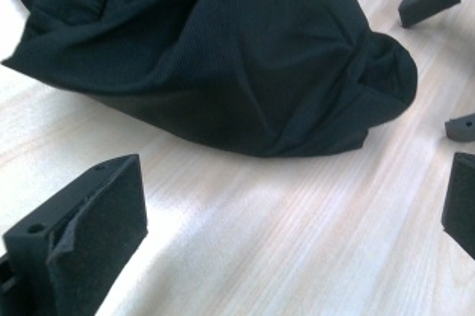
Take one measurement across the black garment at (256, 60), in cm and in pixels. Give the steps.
Actual size: about 16.7 cm
Opposite edges: (5, 60), (412, 60)
Size in the image = 412 - 5 = 407 px
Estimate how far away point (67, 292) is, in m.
0.06
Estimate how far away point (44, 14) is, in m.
0.13
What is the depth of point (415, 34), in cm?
24.7
